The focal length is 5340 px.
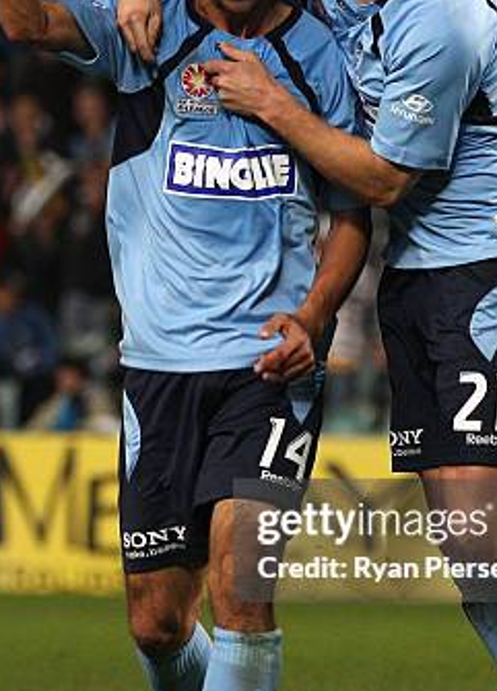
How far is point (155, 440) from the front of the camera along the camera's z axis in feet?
42.5

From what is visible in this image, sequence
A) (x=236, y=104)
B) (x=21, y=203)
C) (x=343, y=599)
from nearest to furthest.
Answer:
(x=236, y=104), (x=343, y=599), (x=21, y=203)

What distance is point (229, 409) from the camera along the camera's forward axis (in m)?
12.8

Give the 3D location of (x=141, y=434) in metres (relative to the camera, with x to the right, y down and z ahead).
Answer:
(-0.26, 0.22, 13.00)

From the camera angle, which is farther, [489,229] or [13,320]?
[13,320]

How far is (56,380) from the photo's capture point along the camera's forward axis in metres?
34.2

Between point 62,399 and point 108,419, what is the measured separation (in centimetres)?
47

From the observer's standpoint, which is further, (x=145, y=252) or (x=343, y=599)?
(x=343, y=599)

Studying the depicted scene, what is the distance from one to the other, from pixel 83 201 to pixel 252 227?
22852 mm

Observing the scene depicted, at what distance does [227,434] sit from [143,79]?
1.02m

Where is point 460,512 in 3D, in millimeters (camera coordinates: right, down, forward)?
(519, 408, 13044)

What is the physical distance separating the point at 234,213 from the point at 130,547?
848mm

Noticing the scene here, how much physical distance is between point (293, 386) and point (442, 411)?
0.44 metres

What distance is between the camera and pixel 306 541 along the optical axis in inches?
540

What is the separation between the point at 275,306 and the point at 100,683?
9.13 meters

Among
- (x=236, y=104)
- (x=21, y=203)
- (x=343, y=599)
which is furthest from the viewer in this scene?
(x=21, y=203)

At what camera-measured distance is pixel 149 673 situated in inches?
533

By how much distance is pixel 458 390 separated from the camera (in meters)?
13.0

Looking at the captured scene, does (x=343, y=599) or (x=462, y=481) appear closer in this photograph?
(x=462, y=481)

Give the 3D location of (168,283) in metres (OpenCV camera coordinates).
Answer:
(-0.20, -0.15, 13.06)

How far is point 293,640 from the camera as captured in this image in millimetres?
25988

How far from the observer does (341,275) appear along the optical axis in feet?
42.2

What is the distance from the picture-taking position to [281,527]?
12532 millimetres
